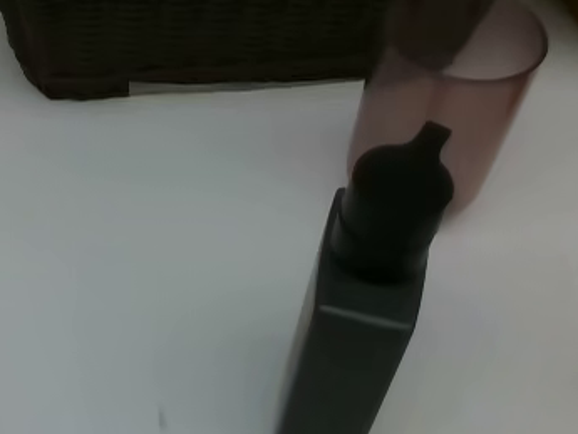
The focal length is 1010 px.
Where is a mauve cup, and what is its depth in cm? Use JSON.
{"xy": [463, 52], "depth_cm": 46.5}
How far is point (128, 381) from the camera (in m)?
0.433
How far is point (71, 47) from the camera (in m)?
0.500
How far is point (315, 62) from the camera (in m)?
0.529
